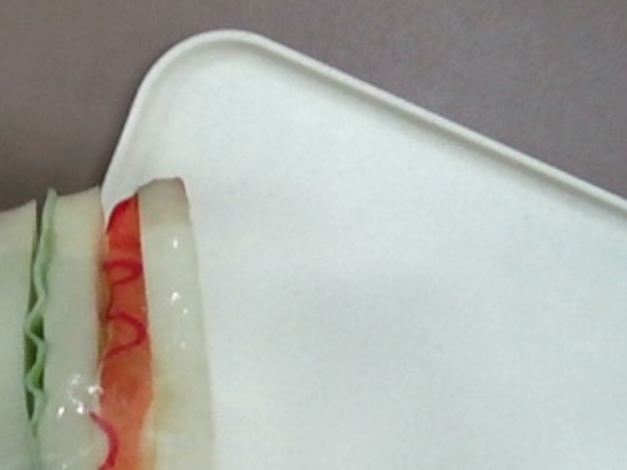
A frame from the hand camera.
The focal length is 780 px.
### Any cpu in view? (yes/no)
no

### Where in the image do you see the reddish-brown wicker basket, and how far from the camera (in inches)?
No reddish-brown wicker basket in view, so I can't say.

